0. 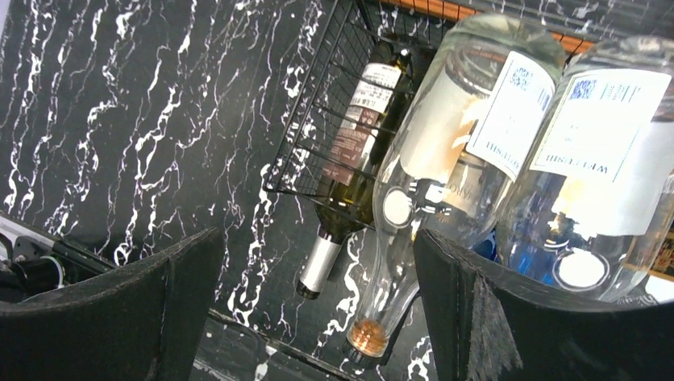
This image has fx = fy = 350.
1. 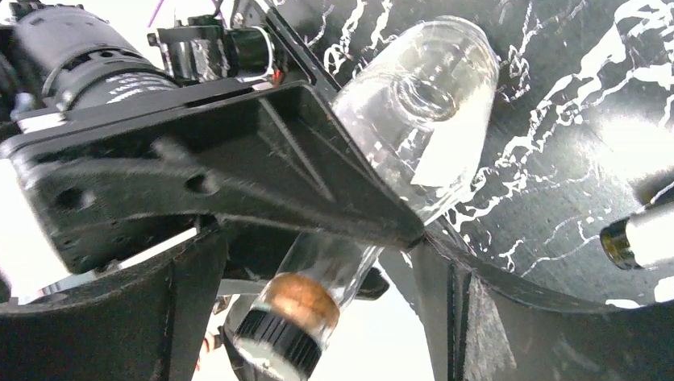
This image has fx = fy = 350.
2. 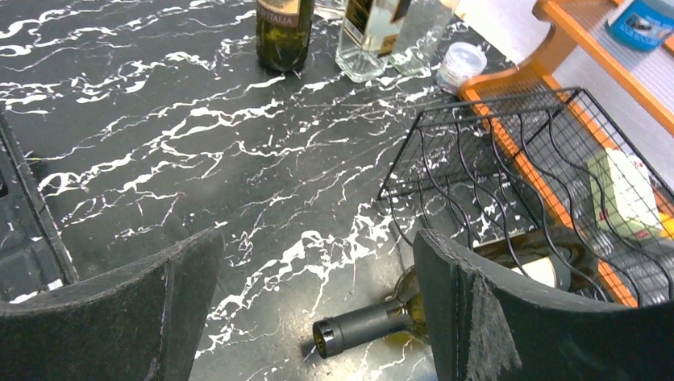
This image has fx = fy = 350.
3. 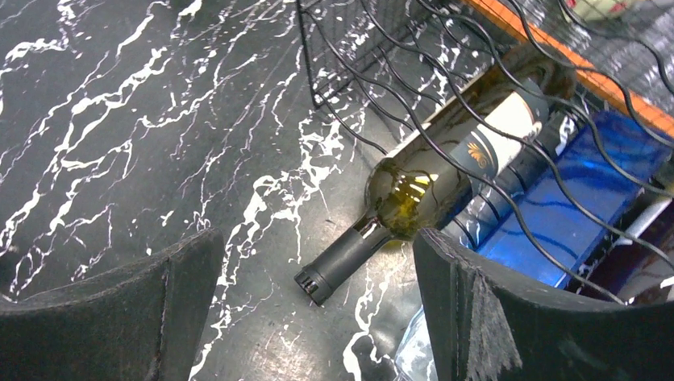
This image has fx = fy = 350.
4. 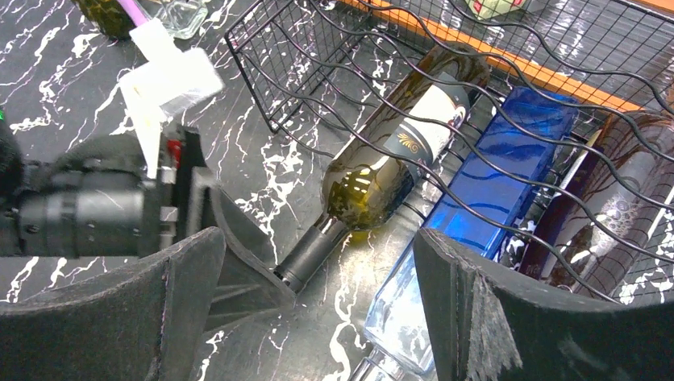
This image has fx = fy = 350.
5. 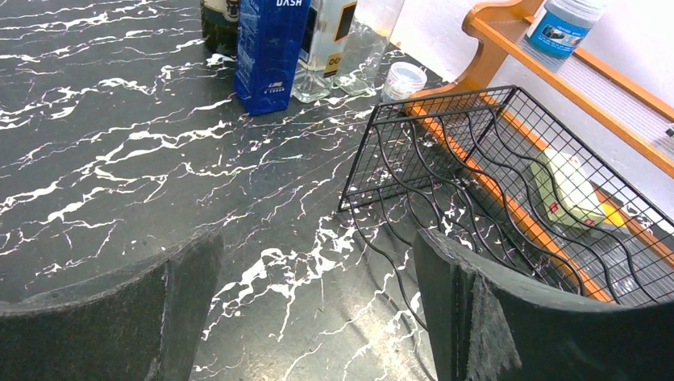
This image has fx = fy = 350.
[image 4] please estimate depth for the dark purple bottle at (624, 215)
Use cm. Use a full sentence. Seen from the camera, the dark purple bottle at (624, 215) lies at a depth of 27 cm.
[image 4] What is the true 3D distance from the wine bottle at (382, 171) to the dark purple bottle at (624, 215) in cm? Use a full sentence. Taking depth into account, the wine bottle at (382, 171) and the dark purple bottle at (624, 215) are 19 cm apart.
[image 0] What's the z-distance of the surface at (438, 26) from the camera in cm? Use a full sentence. The surface at (438, 26) lies at roughly 41 cm from the camera.
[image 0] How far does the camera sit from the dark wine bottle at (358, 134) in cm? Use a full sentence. The dark wine bottle at (358, 134) sits 35 cm from the camera.
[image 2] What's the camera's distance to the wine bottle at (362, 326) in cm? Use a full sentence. The image puts the wine bottle at (362, 326) at a depth of 28 cm.
